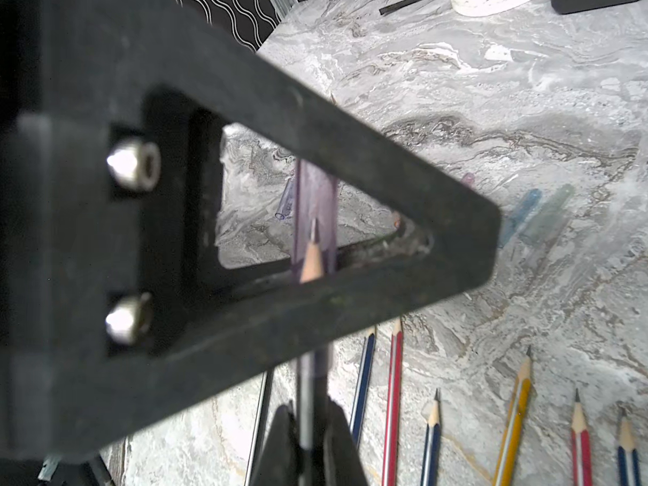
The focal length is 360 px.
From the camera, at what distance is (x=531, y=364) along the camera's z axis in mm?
211

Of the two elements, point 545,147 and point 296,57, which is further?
point 296,57

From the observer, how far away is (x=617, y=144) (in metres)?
0.255

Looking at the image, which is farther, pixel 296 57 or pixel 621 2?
pixel 296 57

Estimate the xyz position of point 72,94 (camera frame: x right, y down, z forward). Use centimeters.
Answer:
(-3.4, -1.9, 4.7)

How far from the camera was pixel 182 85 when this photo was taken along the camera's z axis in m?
0.053

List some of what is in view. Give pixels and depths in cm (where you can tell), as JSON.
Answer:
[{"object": "grey marble tabletop", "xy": [599, 77], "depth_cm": 29.1}, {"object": "purple cap", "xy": [314, 198]}, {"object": "ninth pencil", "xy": [307, 391], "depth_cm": 7.7}]

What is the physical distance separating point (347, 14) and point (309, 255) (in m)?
0.627

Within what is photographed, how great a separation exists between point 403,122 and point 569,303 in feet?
0.748

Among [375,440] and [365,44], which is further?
[365,44]

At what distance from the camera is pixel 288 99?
59 millimetres

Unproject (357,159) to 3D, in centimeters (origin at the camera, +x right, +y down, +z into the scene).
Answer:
(0.6, -1.4, 6.5)

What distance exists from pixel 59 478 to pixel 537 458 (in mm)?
373

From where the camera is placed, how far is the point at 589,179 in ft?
0.823

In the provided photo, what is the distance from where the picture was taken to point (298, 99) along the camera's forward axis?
6.0 centimetres

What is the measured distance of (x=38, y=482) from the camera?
31.9 cm

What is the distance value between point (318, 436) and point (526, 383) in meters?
0.170

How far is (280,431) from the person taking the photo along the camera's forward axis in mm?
77
